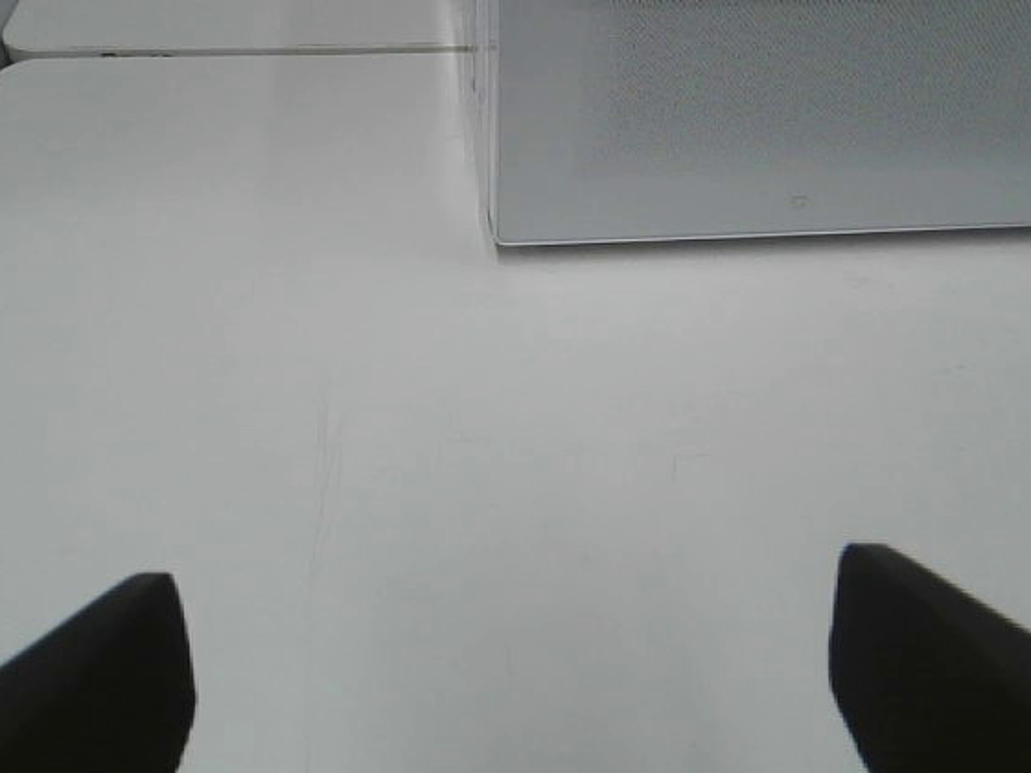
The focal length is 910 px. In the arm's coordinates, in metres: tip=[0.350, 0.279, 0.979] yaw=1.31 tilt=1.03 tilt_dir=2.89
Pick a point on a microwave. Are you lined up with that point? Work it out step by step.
Microwave: at (796, 120)
Going straight down, the gripper lands: below the picture
Error right in the picture ~ 0.154 m
Error up in the picture ~ 0.376 m
Picture right, in the arm's axes = (cos(yaw), sin(yaw)) = (cos(1.31), sin(1.31)) = (0.258, 0.966)
Picture up, in the arm's axes = (-sin(yaw), cos(yaw)) = (-0.966, 0.258)
Move = error right * picture right + error up * picture up = 0.154 * (0.258, 0.966) + 0.376 * (-0.966, 0.258) = (-0.323, 0.246) m
New position = tip + move = (0.350, 0.279) + (-0.323, 0.246) = (0.027, 0.525) m
Length of the move = sqrt((-0.323)**2 + 0.246**2) = 0.406 m
Lined up (within 0.02 m)? 0.406 >= 0.02, so no
